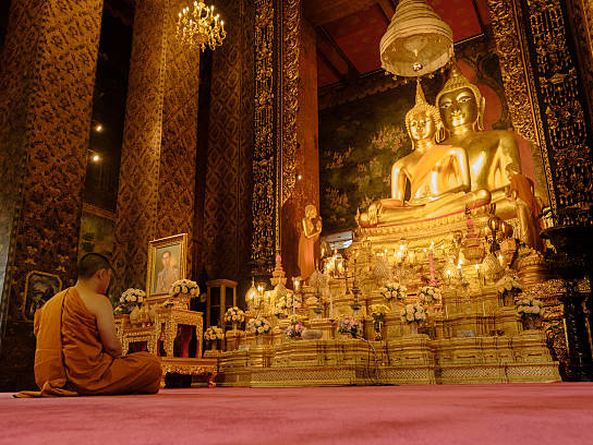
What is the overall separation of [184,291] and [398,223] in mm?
3392

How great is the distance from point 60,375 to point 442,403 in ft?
7.23

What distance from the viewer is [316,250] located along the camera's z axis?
328 inches

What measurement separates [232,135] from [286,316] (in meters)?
3.74

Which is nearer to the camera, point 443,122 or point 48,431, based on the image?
point 48,431

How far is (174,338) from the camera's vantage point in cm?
544

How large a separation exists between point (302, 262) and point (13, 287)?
414 centimetres

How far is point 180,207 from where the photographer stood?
7.40 meters

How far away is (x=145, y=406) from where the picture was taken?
1.93m

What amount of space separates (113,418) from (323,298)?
4.65m

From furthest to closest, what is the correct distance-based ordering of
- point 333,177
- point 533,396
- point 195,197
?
point 333,177
point 195,197
point 533,396

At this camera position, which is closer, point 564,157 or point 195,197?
point 564,157

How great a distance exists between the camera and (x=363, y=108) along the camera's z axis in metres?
12.3

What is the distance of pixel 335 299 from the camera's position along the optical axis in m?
5.96

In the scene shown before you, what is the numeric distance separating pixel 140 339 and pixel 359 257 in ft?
10.5

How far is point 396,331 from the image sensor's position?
5.16 metres

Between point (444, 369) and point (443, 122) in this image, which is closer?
point (444, 369)

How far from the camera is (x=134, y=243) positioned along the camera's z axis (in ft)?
23.1

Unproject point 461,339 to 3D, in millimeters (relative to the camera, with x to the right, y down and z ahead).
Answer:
(1526, 1083, 4552)

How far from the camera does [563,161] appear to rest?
229 inches

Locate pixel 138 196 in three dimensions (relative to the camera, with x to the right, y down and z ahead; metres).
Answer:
(-2.34, -0.38, 7.24)

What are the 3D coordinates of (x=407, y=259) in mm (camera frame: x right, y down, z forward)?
(1516, 501, 6740)

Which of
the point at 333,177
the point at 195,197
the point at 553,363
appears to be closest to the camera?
the point at 553,363
